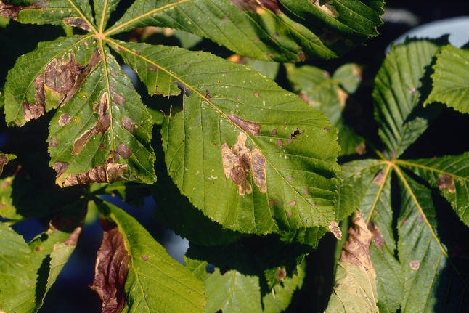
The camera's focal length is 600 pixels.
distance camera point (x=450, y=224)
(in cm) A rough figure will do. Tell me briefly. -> Point (x=450, y=224) lies at roughly 40cm from the camera.
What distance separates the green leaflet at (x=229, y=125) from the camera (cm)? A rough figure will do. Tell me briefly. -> The green leaflet at (x=229, y=125) appears at a camera distance of 34cm.
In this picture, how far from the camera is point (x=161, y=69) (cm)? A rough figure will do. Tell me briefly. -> Relative to the camera, point (x=161, y=69) sits at a depth of 36cm.
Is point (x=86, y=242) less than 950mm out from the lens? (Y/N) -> Y.
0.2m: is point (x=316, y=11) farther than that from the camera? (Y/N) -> Y.
